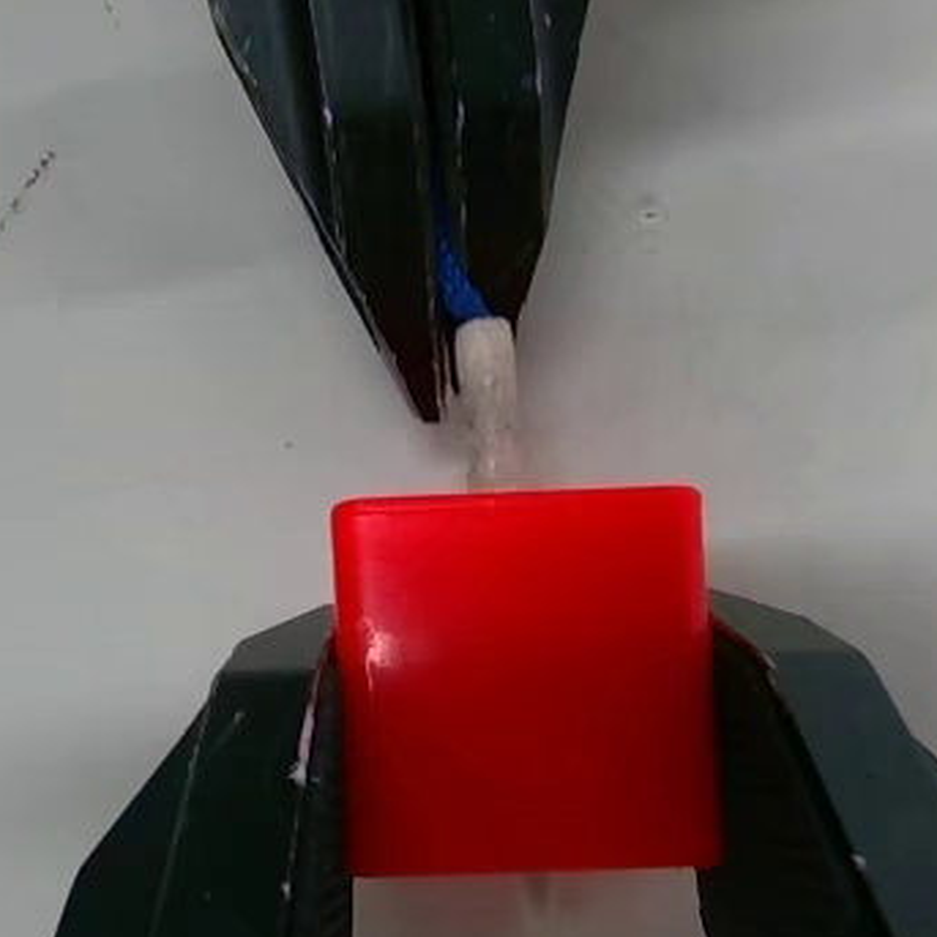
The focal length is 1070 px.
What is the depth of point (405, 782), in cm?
8.1
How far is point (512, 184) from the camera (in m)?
0.09
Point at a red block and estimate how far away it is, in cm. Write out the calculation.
Pixel: (523, 676)
Opposite edges: (517, 490), (533, 869)
Apparent span = sqrt((533 - 517)^2 + (869 - 490)^2) = 379 px
Actual span: about 2.9 cm
Distance = focal length * actual span / apparent span = 1070 * 2.9 / 379 = 8.2 cm
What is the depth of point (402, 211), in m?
0.09
